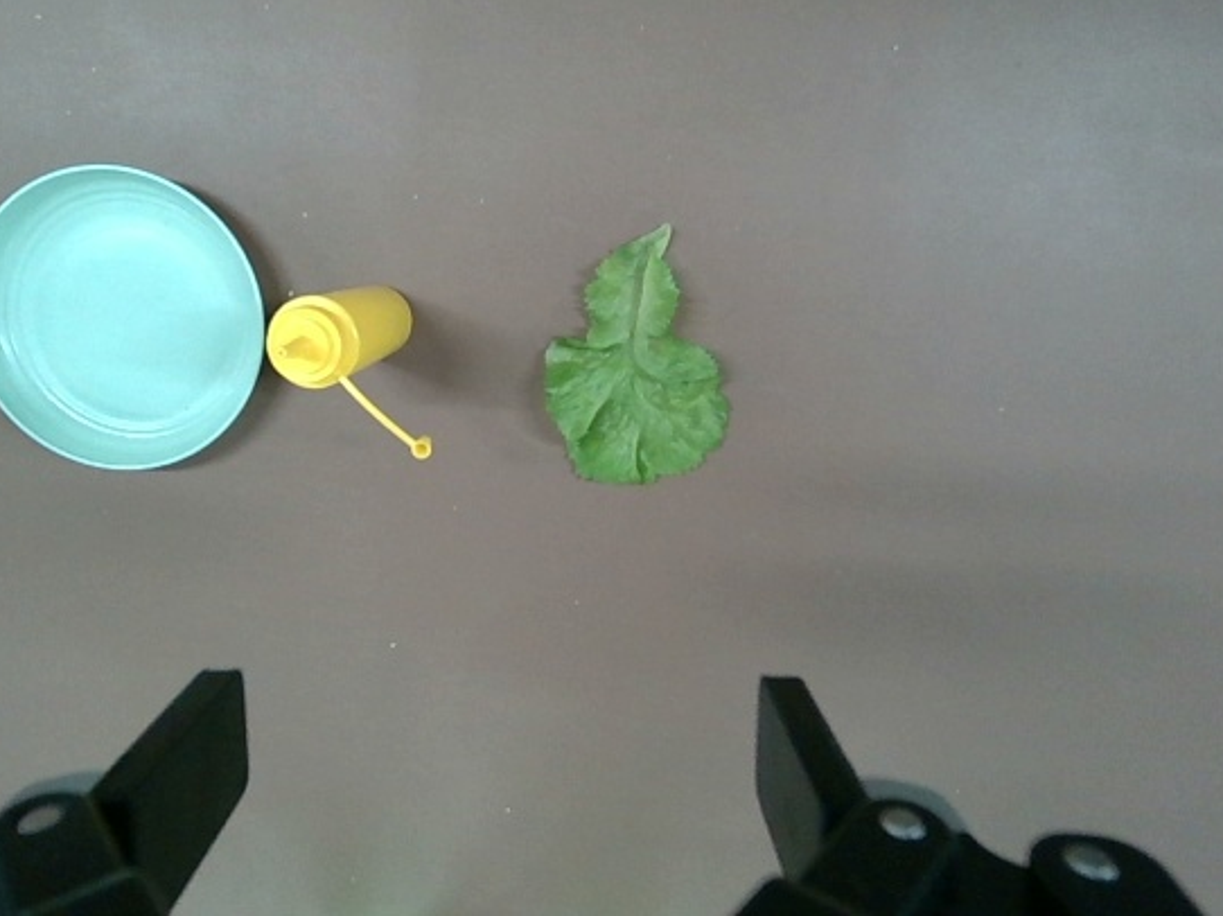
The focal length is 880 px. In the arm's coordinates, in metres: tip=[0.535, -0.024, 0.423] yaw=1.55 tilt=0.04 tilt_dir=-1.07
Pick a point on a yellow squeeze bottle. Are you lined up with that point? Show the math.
Yellow squeeze bottle: pixel (335, 332)
Where the gripper would land: (569, 382)
Offset right in the image ≈ -0.112 m
Offset up in the image ≈ 0.046 m
Image right, in the arm's axes = (cos(yaw), sin(yaw)) = (cos(1.55), sin(1.55)) = (0.021, 1.000)
Image up, in the arm's axes = (-sin(yaw), cos(yaw)) = (-1.000, 0.021)
Move = offset right × image right + offset up × image up = -0.112 × (0.021, 1.000) + 0.046 × (-1.000, 0.021) = (-0.048, -0.111) m
New position = tip + move = (0.535, -0.024) + (-0.048, -0.111) = (0.487, -0.135) m
Length of the move = √((-0.048)² + (-0.111)²) = 0.121 m
Lined up (within 0.02 m)? 0.121 ≥ 0.02, so no
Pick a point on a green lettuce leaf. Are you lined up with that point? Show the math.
Green lettuce leaf: pixel (635, 375)
Where the gripper would land: (569, 382)
Offset right in the image ≈ 0.043 m
Offset up in the image ≈ 0.005 m
Image right, in the arm's axes = (cos(yaw), sin(yaw)) = (cos(1.55), sin(1.55)) = (0.021, 1.000)
Image up, in the arm's axes = (-sin(yaw), cos(yaw)) = (-1.000, 0.021)
Move = offset right × image right + offset up × image up = 0.043 × (0.021, 1.000) + 0.005 × (-1.000, 0.021) = (-0.004, 0.043) m
New position = tip + move = (0.535, -0.024) + (-0.004, 0.043) = (0.531, 0.019) m
Length of the move = √((-0.004)² + 0.043²) = 0.043 m
Lined up (within 0.02 m)? 0.043 ≥ 0.02, so no
